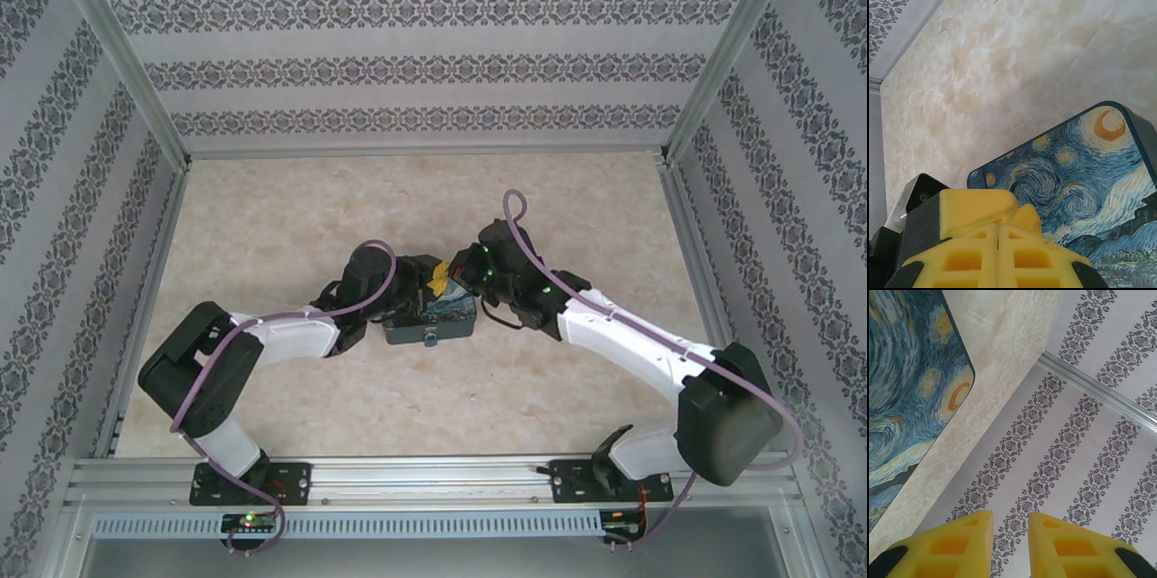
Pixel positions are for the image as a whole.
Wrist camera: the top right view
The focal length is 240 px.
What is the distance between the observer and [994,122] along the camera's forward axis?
0.343 m

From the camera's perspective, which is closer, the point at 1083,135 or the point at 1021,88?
the point at 1083,135

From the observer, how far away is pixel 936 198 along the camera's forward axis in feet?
0.397

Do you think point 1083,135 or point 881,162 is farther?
point 881,162

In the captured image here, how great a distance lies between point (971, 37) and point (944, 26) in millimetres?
100

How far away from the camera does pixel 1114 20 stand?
0.774 feet

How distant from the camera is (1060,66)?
274 millimetres

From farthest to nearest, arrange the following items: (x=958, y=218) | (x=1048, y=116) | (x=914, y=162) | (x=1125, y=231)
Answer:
1. (x=914, y=162)
2. (x=1048, y=116)
3. (x=1125, y=231)
4. (x=958, y=218)

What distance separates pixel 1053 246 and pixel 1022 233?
12mm

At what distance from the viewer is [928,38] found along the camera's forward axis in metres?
0.498

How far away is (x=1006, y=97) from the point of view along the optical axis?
32.9cm

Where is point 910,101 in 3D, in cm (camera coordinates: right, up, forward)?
(-24.1, 9.9, 54.0)

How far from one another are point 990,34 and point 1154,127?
26.4 centimetres

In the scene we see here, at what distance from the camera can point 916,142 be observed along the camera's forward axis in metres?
0.507

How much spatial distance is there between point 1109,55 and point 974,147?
0.224 meters

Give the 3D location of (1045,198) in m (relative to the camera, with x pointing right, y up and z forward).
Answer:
(0.025, -0.044, 0.189)

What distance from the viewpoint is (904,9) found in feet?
1.686

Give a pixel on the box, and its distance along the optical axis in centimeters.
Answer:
(1087, 174), 16.7 centimeters
